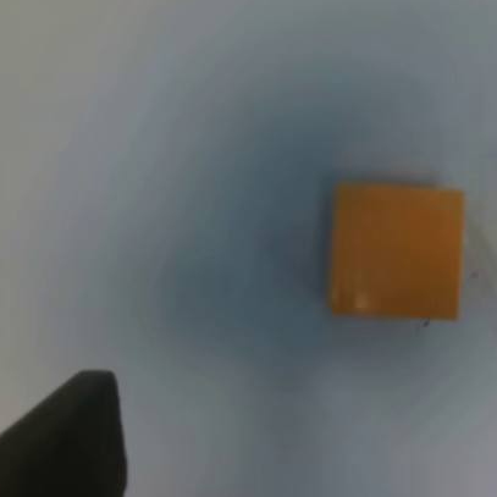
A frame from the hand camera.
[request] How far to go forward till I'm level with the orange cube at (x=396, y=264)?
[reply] 0.100 m.
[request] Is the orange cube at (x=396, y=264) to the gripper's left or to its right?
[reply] Right.
